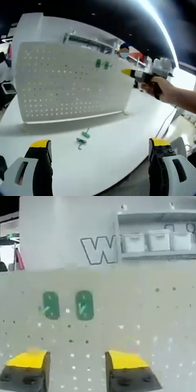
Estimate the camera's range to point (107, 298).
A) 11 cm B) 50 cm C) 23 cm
C)
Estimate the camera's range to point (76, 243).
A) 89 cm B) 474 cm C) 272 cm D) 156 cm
C)
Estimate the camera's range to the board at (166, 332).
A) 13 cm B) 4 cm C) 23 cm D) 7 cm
C)
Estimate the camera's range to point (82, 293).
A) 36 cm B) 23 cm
B)
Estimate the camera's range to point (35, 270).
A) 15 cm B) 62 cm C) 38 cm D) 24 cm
D)
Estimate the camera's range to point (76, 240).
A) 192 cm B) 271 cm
B)
